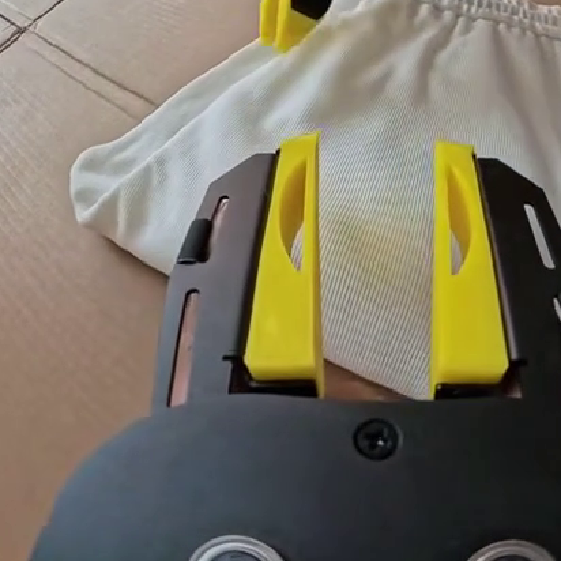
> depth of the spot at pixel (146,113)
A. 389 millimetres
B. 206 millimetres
A. 389 millimetres
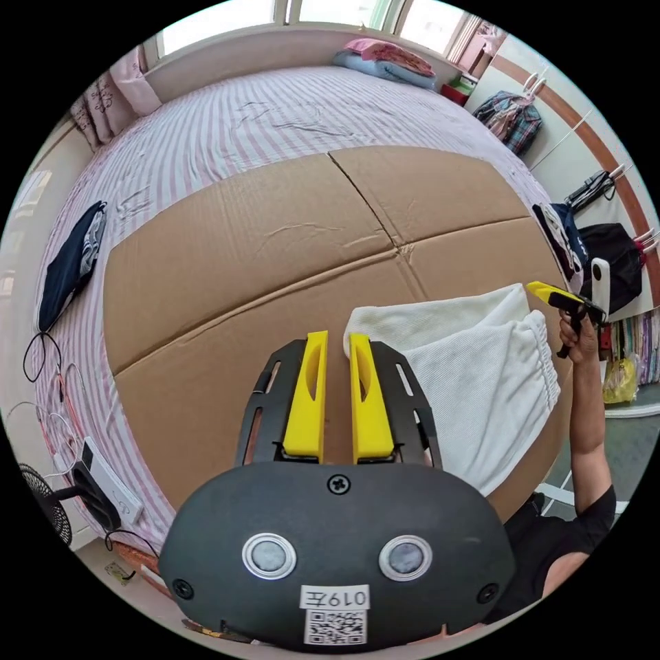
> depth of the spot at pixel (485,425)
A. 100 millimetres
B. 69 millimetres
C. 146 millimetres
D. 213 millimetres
D. 213 millimetres
